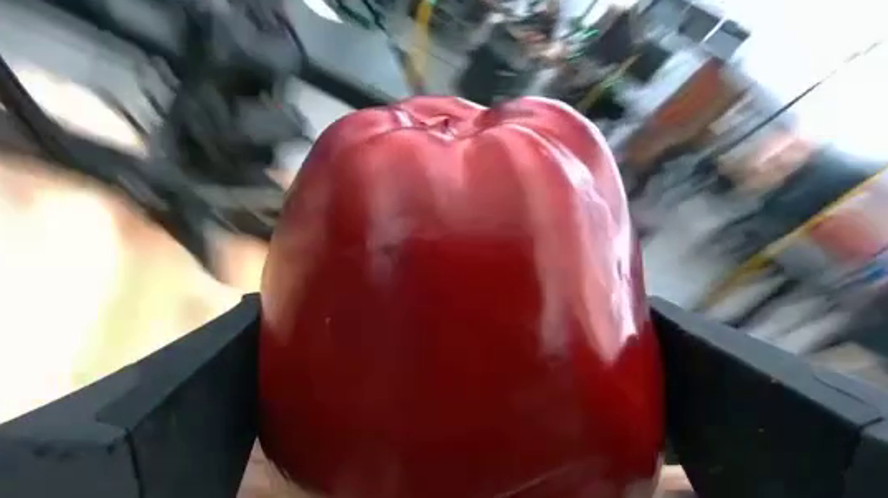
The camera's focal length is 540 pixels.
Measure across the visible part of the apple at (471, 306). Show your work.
True size: about 6.3 cm
Edges: (263, 306), (647, 306)
Size in pixels = 647 - 263 = 384 px
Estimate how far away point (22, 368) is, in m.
0.425
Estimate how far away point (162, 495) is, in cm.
6.4
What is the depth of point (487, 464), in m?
0.075
